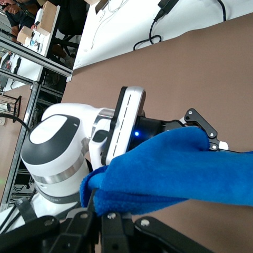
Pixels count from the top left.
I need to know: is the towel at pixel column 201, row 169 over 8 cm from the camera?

yes

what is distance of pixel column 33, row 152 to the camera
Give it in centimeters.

27.4 cm

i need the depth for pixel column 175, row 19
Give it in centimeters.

68.5 cm

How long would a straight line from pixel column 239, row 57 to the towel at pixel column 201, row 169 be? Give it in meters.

0.455 m

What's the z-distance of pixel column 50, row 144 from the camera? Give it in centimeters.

27.4 cm

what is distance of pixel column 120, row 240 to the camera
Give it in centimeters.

9.0 cm

